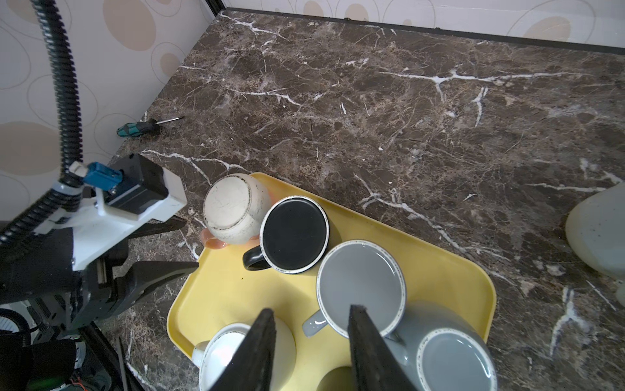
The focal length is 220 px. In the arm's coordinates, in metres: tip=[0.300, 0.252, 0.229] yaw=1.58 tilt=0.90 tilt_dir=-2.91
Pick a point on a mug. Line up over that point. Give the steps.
Mug: at (233, 207)
Spot straight below the gripper: (342, 305)
Offset right in the image ≈ -0.130 m
Offset up in the image ≈ 0.101 m
Image right, in the arm's axes = (cos(yaw), sin(yaw)) = (cos(1.58), sin(1.58)) = (-0.009, 1.000)
Image up, in the arm's axes = (-sin(yaw), cos(yaw)) = (-1.000, -0.009)
Move = offset right × image right + offset up × image up = -0.130 × (-0.009, 1.000) + 0.101 × (-1.000, -0.009) = (-0.100, -0.131) m
Target = tip + move = (0.300, 0.252) + (-0.100, -0.131) = (0.200, 0.121) m
Distance to move = √((-0.100)² + (-0.131)²) = 0.165 m
Lined up already (within 0.02 m)? 0.165 ≥ 0.02, so no
